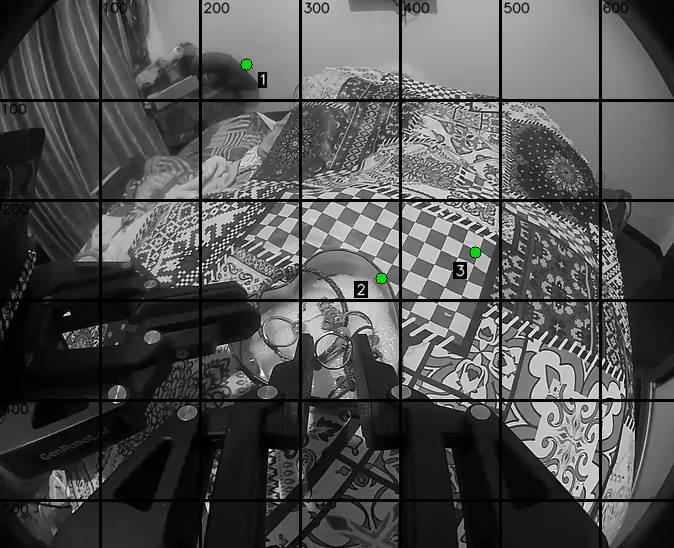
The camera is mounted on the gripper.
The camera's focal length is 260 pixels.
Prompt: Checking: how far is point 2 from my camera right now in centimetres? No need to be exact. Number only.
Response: 15

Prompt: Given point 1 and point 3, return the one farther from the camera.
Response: point 1

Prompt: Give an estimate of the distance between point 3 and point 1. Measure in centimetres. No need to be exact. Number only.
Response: 176

